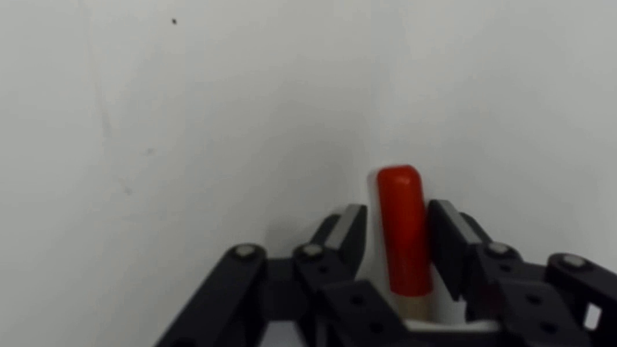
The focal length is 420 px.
Question: For this image, determine the depth of the spot at (118, 319).
Answer: 0.156m

Question: Is the pen at (406, 240) in front of the spot at (558, 312), as seen from the camera? Reply YES or NO.
Answer: NO

Question: What is the distance between the pen at (406, 240) and the spot at (444, 61), measured point to point?
Answer: 0.071m

Question: the depth at the spot at (444, 61)?
Answer: 0.165m

Question: Identify whichever of the spot at (589, 26) and the spot at (66, 98) lies farther from the camera.
Answer: the spot at (589, 26)

Question: What's the range from the camera to the spot at (526, 318)?
Answer: 0.093m

Question: How far is the spot at (142, 44) from where the picture was taken?
Answer: 0.150m

